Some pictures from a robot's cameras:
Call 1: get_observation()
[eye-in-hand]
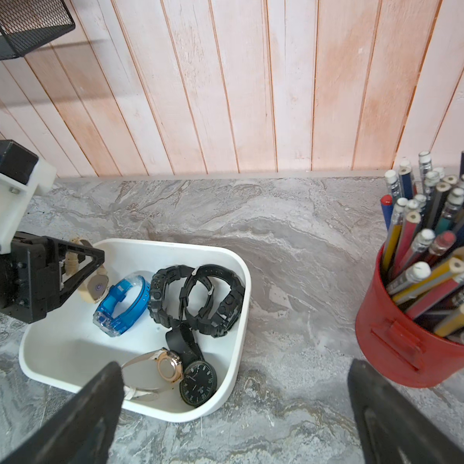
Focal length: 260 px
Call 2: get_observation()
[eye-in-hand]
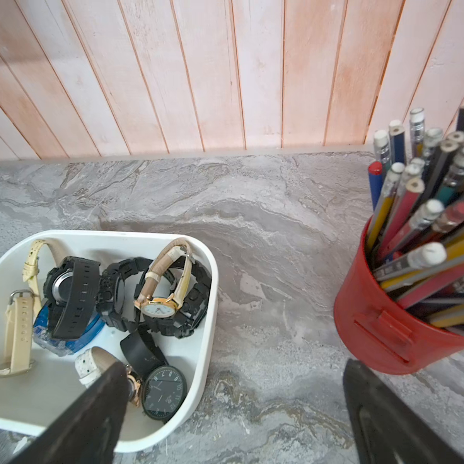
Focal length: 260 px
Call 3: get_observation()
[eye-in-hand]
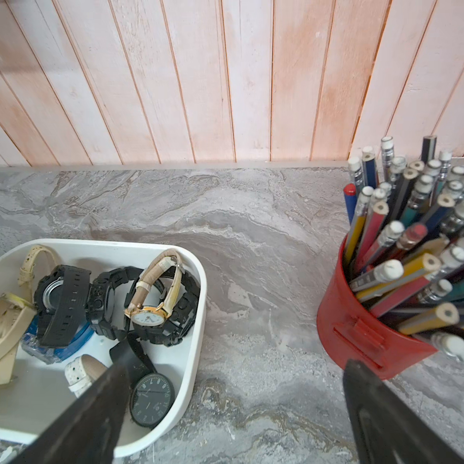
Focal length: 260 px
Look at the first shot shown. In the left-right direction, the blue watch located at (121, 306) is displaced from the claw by 6 inches to the left.
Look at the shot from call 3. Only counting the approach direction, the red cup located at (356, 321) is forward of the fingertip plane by 3 inches.
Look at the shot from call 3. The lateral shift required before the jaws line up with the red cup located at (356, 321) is 3 inches to the right.
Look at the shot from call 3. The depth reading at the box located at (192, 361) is 8 inches.
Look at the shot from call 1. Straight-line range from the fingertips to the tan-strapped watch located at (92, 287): 12 inches.
